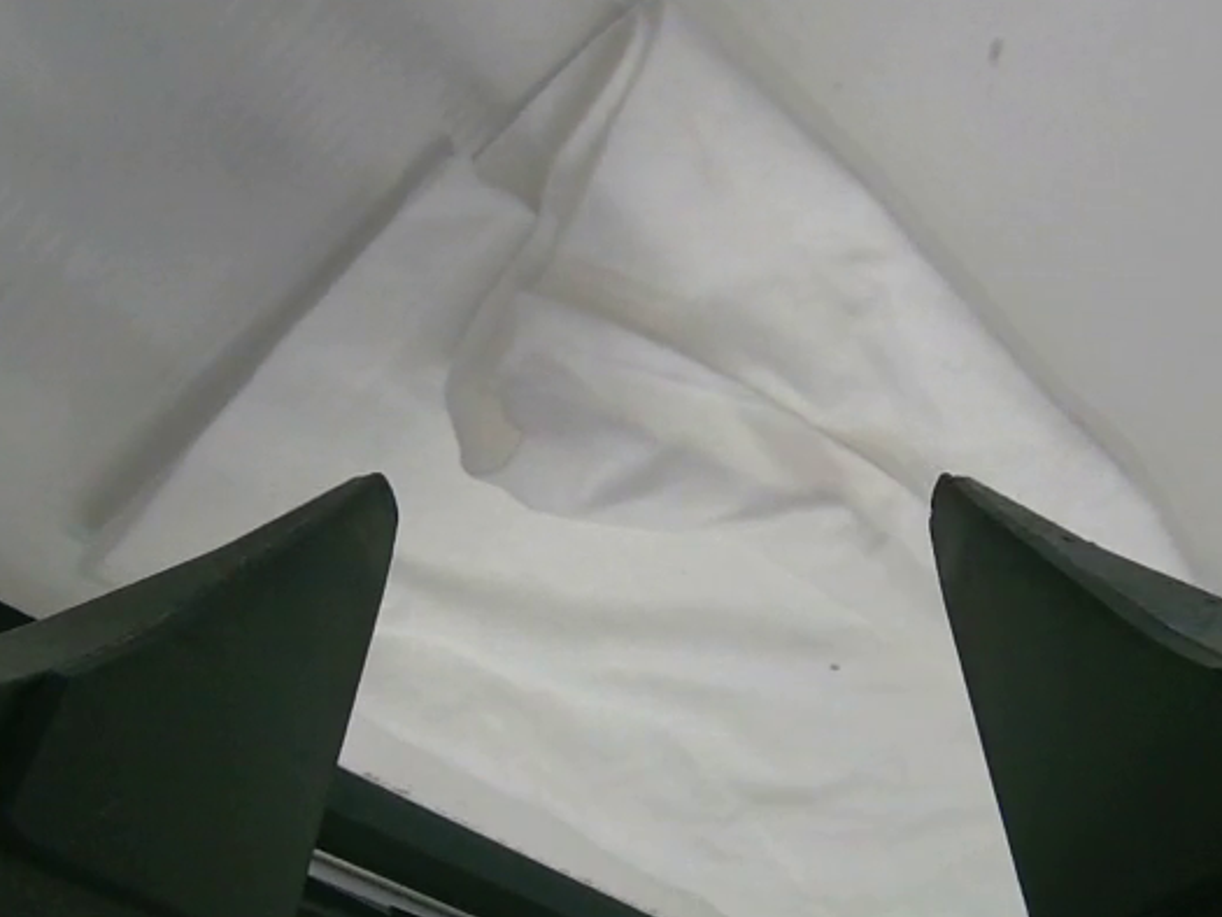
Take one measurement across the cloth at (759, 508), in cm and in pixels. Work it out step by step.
Physical size ≈ 21.1 cm
Edge pixels: (486, 832), (947, 286)
Apparent size = √((947 − 486)² + (832 − 286)²) = 715 px
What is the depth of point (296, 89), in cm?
20.0
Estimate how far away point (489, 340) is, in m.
0.23
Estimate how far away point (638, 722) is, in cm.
27.4
